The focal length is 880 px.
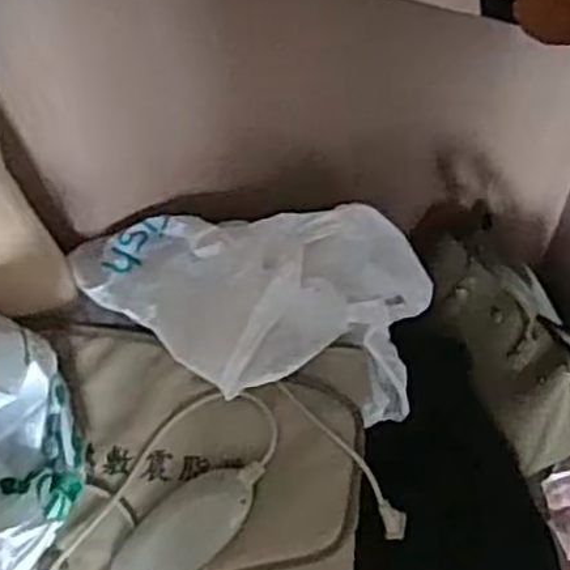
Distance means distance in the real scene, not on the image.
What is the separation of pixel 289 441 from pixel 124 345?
0.187 m

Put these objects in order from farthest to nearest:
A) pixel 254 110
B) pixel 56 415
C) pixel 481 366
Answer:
pixel 481 366
pixel 254 110
pixel 56 415

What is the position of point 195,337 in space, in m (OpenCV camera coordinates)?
(-0.081, 0.048, 0.800)

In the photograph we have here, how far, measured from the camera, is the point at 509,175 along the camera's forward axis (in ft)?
3.158

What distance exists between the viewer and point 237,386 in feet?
2.509

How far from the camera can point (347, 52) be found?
2.758 ft

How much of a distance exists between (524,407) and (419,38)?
1.306 feet

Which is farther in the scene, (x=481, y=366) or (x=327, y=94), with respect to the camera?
(x=481, y=366)

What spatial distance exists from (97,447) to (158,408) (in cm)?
6.8

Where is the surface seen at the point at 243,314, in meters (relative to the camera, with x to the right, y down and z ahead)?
(-0.037, 0.026, 0.786)

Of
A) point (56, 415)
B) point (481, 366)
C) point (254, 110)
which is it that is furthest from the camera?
point (481, 366)

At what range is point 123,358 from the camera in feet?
2.801

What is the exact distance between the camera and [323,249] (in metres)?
0.813

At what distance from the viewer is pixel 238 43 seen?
0.826m

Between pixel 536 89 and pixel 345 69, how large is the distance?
21.3 centimetres

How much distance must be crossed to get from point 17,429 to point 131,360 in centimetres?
13.8

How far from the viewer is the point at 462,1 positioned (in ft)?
2.306

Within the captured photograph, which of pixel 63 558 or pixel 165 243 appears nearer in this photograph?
pixel 63 558

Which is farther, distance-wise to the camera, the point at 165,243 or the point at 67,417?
the point at 165,243

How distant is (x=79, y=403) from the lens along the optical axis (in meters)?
0.842

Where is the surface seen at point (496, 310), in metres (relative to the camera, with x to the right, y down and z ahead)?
(0.224, 0.027, 0.920)

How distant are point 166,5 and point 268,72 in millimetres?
117

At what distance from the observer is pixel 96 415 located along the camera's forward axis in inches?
33.16
